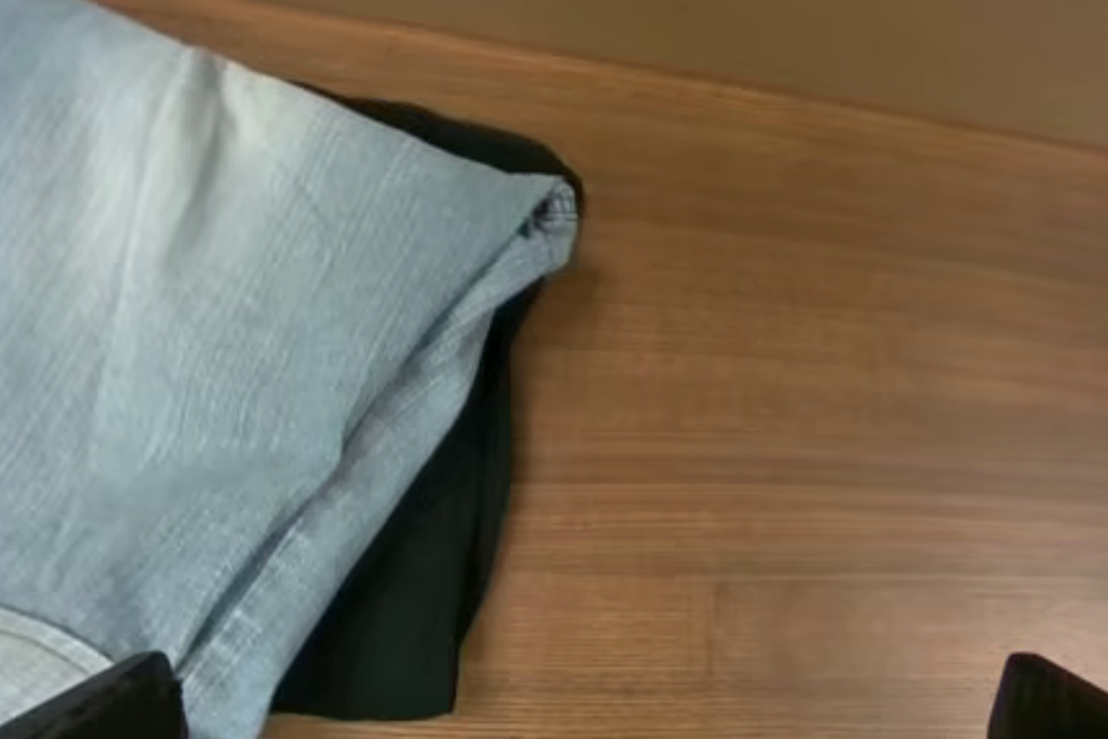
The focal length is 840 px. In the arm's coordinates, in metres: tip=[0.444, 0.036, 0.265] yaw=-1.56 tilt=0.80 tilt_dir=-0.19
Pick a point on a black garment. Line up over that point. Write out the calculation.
Black garment: at (377, 663)
Going straight down, the gripper lands at: (458, 683)
Offset right in the picture ≈ -0.033 m
Offset up in the picture ≈ 0.006 m
Picture right, in the arm's axes = (cos(yaw), sin(yaw)) = (cos(-1.56), sin(-1.56)) = (0.011, -1.000)
Picture up, in the arm's axes = (-sin(yaw), cos(yaw)) = (1.000, 0.011)
Move = offset right × picture right + offset up × picture up = -0.033 × (0.011, -1.000) + 0.006 × (1.000, 0.011) = (0.006, 0.033) m
Target = tip + move = (0.444, 0.036) + (0.006, 0.033) = (0.450, 0.069) m
Length of the move = √(0.006² + 0.033²) = 0.034 m
Lined up to begin with (within 0.02 m)? 0.034 ≥ 0.02, so no
